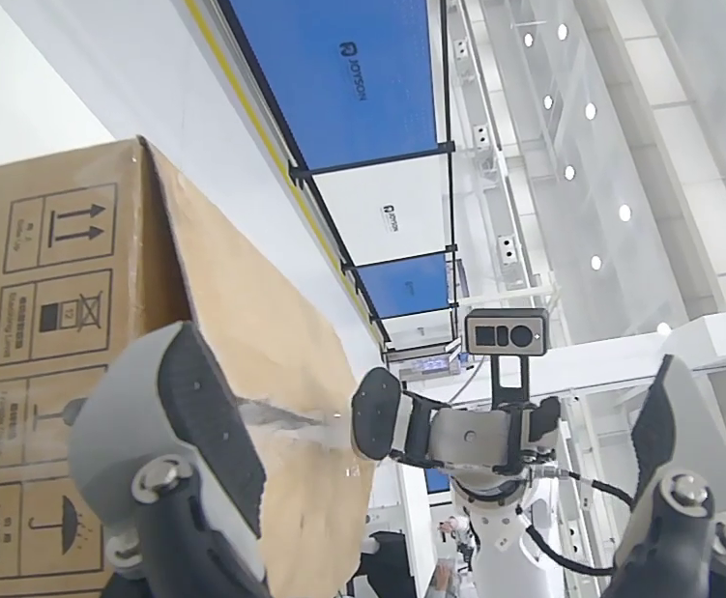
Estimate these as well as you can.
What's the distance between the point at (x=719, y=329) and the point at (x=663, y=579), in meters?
5.4 m
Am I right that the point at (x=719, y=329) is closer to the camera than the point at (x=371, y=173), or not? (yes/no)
no
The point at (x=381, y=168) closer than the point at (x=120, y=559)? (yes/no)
no
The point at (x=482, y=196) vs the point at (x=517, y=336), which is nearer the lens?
the point at (x=517, y=336)
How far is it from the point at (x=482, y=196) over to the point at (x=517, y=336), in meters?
7.0 m
